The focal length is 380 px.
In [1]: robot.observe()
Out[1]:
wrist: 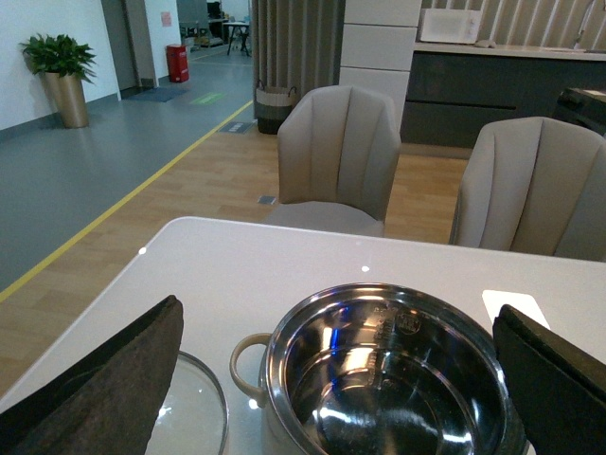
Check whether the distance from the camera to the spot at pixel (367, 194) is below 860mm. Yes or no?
No.
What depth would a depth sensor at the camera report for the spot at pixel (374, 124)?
Approx. 1406mm.
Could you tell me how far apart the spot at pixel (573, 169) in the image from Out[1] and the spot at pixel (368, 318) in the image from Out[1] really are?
Approx. 1000mm.
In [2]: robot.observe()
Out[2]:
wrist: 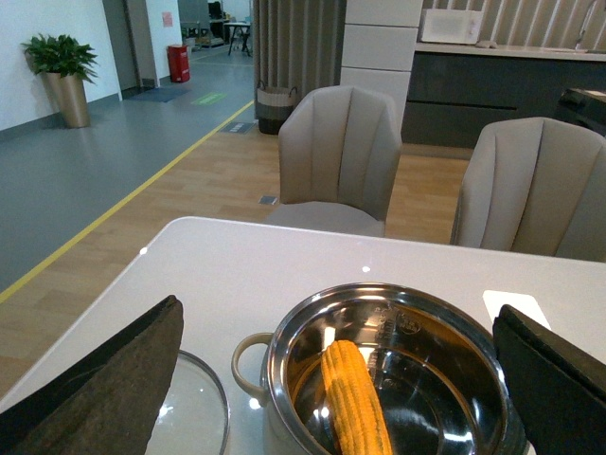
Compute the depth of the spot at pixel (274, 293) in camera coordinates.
Approx. 660mm.
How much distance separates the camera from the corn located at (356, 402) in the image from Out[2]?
Approx. 344mm.
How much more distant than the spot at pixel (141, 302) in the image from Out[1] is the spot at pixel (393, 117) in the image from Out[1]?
Approx. 735mm.
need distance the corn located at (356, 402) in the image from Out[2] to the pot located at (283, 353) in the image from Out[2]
Approx. 82mm.
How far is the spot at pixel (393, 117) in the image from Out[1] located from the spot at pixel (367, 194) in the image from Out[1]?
Approx. 307mm.
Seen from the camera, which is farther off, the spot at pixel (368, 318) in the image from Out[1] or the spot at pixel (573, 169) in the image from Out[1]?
The spot at pixel (573, 169) in the image from Out[1].
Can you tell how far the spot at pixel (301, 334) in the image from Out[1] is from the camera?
Approx. 403mm.
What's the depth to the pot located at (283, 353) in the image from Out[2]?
Approx. 370mm.
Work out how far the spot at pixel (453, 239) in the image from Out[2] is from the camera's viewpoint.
Approx. 1164mm.
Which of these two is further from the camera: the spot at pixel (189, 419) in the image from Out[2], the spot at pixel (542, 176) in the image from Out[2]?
The spot at pixel (542, 176) in the image from Out[2].
